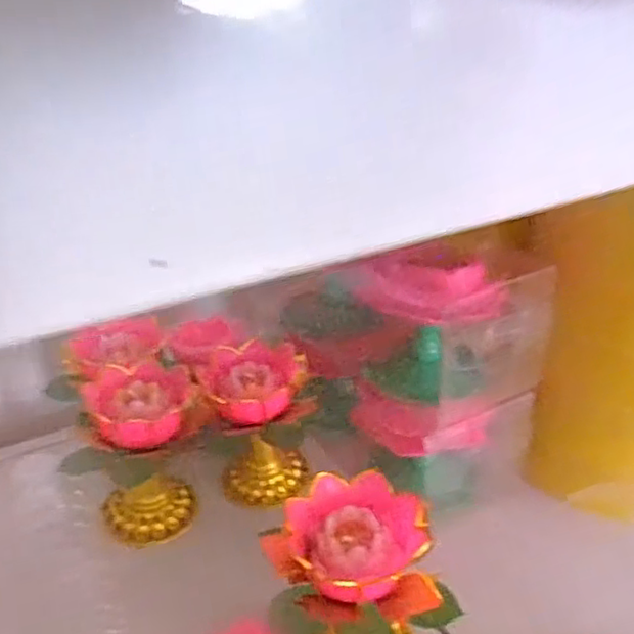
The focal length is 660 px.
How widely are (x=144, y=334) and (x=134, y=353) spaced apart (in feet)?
0.074

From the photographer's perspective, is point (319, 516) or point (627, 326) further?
point (627, 326)

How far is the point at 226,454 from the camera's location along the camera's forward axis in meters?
0.473

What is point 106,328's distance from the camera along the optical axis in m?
0.487

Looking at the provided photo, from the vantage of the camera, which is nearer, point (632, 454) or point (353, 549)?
point (353, 549)

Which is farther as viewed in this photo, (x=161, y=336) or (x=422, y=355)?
(x=161, y=336)

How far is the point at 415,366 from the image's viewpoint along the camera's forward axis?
43.3 cm

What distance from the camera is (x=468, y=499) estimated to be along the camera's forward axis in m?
0.452

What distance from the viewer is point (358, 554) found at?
0.320 m

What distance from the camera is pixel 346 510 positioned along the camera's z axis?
1.106 feet

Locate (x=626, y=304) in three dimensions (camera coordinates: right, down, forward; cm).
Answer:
(19.9, -0.8, 42.4)

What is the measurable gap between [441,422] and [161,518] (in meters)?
0.198

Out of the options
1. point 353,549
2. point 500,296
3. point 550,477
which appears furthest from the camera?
point 550,477

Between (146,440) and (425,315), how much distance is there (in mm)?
191

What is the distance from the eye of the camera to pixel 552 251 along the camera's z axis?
1.425 feet

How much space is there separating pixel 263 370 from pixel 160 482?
10.7 centimetres

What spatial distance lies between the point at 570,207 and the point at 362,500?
0.772 feet

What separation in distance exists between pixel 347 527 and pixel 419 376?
0.130 m

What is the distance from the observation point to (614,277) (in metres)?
0.424

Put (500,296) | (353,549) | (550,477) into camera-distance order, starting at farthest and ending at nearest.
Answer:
(550,477), (500,296), (353,549)

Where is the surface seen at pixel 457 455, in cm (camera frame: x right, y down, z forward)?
(9.5, 9.3, 44.4)

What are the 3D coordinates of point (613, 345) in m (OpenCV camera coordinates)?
(0.194, 0.018, 0.431)

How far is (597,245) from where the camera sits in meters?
0.425
